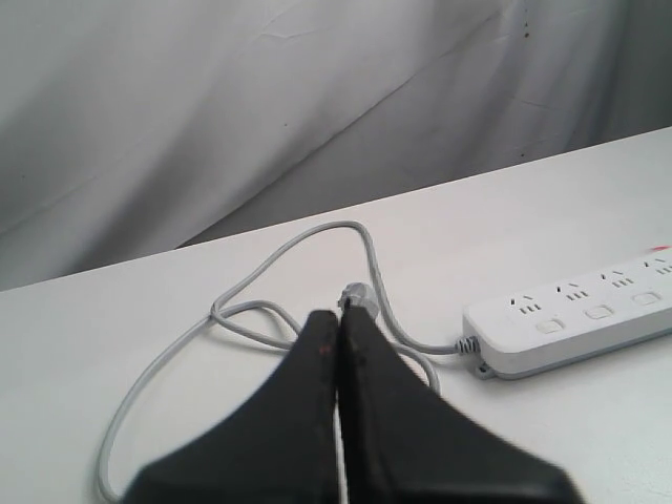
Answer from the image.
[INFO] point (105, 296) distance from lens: 59.7 cm.
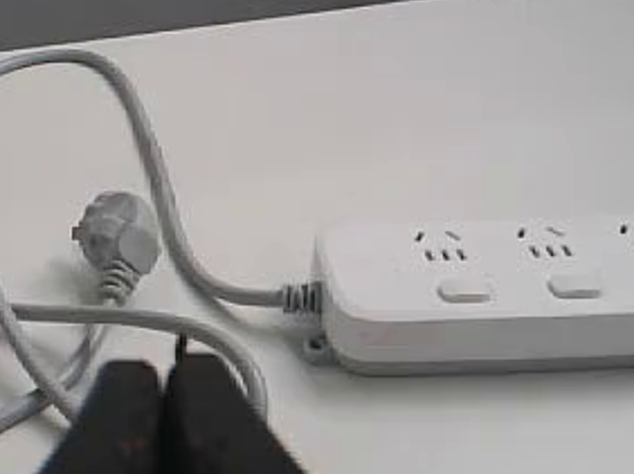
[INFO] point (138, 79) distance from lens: 64.0 cm.
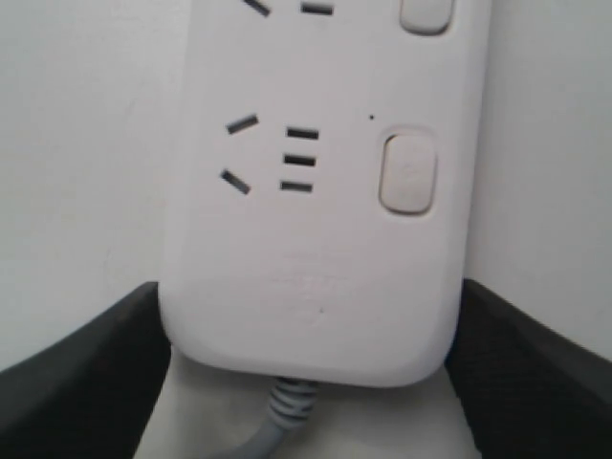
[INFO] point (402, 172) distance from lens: 10.7 cm.
